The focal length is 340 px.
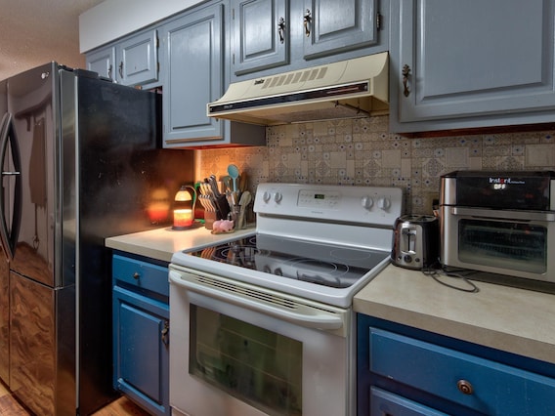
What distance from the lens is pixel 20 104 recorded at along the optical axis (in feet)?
5.42

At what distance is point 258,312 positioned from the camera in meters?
1.08

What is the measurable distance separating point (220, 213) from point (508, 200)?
1.34 metres

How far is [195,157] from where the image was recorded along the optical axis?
2.19 m

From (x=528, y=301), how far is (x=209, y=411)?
109cm

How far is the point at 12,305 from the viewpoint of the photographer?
179 cm

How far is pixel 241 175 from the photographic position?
1.99 metres

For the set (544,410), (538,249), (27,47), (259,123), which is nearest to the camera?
(544,410)

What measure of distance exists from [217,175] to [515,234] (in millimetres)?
1586

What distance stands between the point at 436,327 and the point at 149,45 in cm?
203

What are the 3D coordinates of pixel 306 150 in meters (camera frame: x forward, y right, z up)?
(1.78, 0.15, 0.30)

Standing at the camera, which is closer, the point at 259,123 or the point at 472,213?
the point at 472,213

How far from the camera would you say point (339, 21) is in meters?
1.30

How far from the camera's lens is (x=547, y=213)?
3.08 ft

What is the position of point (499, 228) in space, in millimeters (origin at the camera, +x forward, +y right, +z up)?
(1030, 674, -64)

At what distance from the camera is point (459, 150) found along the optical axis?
1.36 metres

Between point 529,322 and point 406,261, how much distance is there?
42 cm

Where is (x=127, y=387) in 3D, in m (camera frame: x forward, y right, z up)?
(1.64, -0.73, -0.87)

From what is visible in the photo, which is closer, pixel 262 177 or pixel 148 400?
pixel 148 400

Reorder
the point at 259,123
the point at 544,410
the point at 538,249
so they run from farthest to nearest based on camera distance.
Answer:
1. the point at 259,123
2. the point at 538,249
3. the point at 544,410

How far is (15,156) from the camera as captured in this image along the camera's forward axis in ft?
5.55

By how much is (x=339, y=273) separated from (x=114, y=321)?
121 cm

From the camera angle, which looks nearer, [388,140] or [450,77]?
[450,77]
